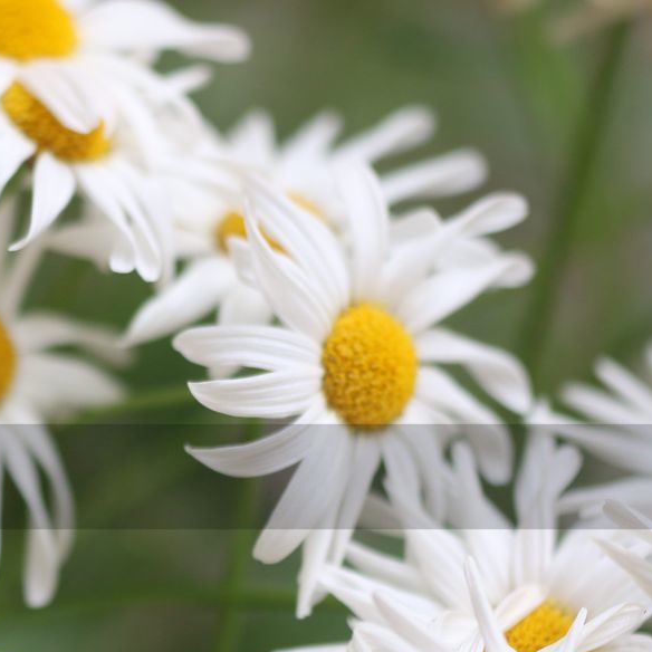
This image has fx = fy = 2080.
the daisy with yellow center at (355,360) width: 1.8 inches
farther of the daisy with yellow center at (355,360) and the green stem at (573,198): the green stem
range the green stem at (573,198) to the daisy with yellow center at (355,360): 3.3 inches
